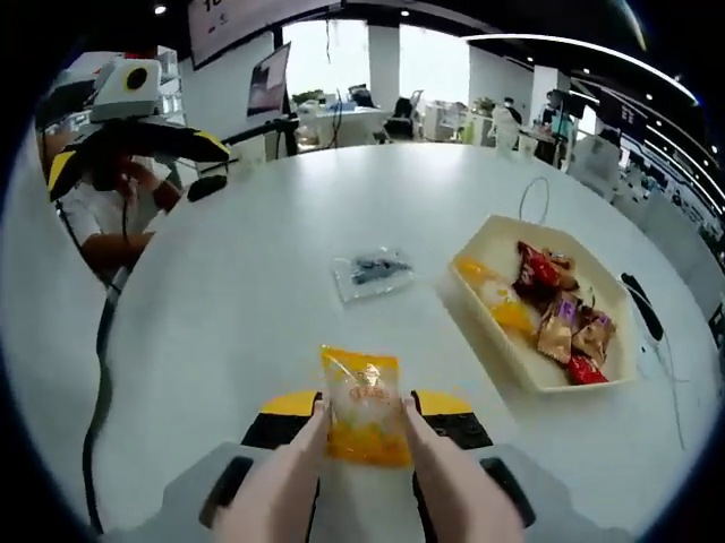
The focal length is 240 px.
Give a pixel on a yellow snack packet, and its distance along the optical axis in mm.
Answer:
[365,421], 111 mm

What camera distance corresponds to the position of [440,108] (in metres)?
3.37

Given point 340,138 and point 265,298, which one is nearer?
point 265,298

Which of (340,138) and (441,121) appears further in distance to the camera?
(441,121)

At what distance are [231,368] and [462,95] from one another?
5949 millimetres

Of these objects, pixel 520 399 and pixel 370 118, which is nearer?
pixel 520 399

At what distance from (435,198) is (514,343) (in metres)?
0.25

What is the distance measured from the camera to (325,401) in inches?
3.99

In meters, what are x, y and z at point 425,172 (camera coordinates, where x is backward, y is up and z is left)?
(-0.416, 0.207, -0.111)

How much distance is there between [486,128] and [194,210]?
3.78m

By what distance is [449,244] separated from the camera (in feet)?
0.81

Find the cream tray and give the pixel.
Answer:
[523,359]

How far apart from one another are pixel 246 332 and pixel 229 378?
0.04m

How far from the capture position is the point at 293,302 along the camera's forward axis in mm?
194

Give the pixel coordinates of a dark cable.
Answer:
(102, 339)

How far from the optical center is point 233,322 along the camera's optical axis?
0.584 feet

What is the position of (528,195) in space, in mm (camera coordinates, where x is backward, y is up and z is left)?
(-372, 169, -317)

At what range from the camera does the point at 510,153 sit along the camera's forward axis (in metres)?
0.61

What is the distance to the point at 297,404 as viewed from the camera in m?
0.09

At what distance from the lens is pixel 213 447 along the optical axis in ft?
0.34
